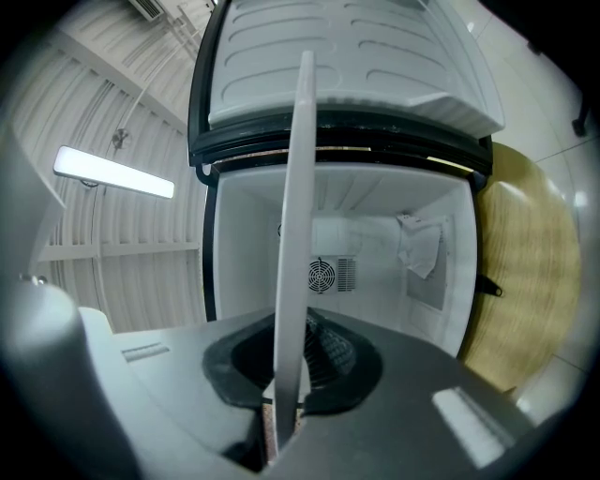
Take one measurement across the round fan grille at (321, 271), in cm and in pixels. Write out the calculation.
True size ≈ 5.9 cm
Opposite edges: (321, 260), (321, 292)
Size in pixels = 292 - 260 = 32 px
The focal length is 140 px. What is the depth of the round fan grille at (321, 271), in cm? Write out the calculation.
Distance from the camera = focal length × true size / size in pixels = 140 × 5.9 / 32 = 25.8 cm
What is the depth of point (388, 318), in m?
0.219
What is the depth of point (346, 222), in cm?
24.7
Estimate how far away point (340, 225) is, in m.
0.247
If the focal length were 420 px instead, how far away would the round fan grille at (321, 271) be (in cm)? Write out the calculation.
Distance from the camera = focal length × true size / size in pixels = 420 × 5.9 / 32 = 77.4 cm
